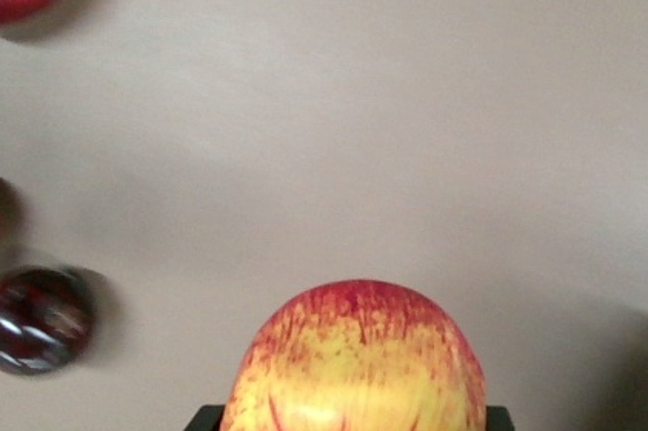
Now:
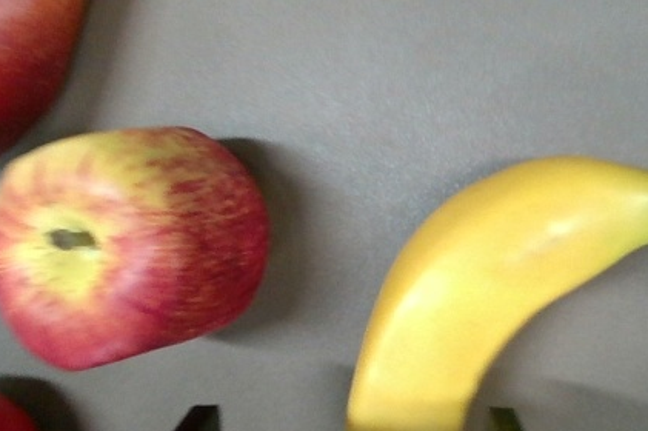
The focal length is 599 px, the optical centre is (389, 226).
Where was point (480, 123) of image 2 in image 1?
[314, 99]
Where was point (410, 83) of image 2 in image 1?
[282, 66]
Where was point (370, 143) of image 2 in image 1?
[252, 91]
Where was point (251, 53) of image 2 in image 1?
[194, 15]
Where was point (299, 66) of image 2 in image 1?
[221, 34]
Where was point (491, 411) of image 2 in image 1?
on the gripper
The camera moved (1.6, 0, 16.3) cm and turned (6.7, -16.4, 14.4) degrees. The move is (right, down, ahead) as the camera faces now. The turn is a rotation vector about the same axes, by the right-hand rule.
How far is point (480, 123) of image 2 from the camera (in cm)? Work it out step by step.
Match in image 1: (314, 99)
Lens distortion: small
Corrected for the turn = (314, 99) rotated by (-6.7, 16.4, -14.4) degrees = (465, 171)
Shift in y = 171 - 123 = 48 px
Pixels from centre = 171 - 226 = -55 px
Depth = (focal length * move down - pixels from centre * move ahead) / shift = (599 * 0 - (-55) * 16.3) / 48 = (0 - (-896.5)) / 48 = 896.5 / 48 = 18.7 cm
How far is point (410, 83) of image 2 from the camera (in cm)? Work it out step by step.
Match in image 1: (282, 66)
Lens distortion: small
Corrected for the turn = (282, 66) rotated by (-6.7, 16.4, -14.4) degrees = (427, 150)
Shift in y = 150 - 83 = 67 px
Pixels from centre = 150 - 226 = -76 px
Depth = (focal length * move down - pixels from centre * move ahead) / shift = (599 * 0 - (-76) * 16.3) / 67 = (0 - (-1238.8)) / 67 = 1238.8 / 67 = 18.5 cm
